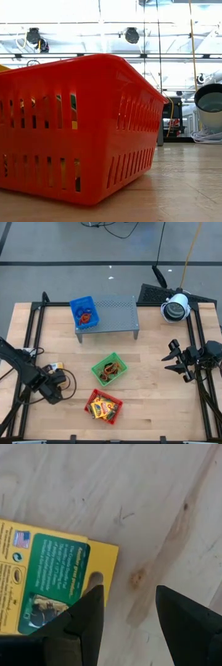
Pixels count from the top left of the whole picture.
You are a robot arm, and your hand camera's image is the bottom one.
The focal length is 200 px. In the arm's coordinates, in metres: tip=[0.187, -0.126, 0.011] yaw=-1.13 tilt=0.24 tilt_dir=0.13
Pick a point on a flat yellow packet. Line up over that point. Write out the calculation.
Flat yellow packet: pixel (6, 579)
Where the gripper would land: (124, 579)
Gap right in the picture ≈ -0.073 m
Gap up in the picture ≈ 0.005 m
Picture right, in the arm's axes = (cos(yaw), sin(yaw)) = (cos(-1.13), sin(-1.13)) = (0.427, -0.904)
Picture up, in the arm's axes = (-sin(yaw), cos(yaw)) = (0.904, 0.427)
Move = gap right × picture right + gap up × picture up = -0.073 × (0.427, -0.904) + 0.005 × (0.904, 0.427) = (-0.027, 0.068) m
Goal = tip + move = (0.187, -0.126) + (-0.027, 0.068) = (0.160, -0.058) m
Length of the move = √((-0.027)² + 0.068²) = 0.073 m
Lined up already (within 0.02 m)? 0.073 ≥ 0.02, so no
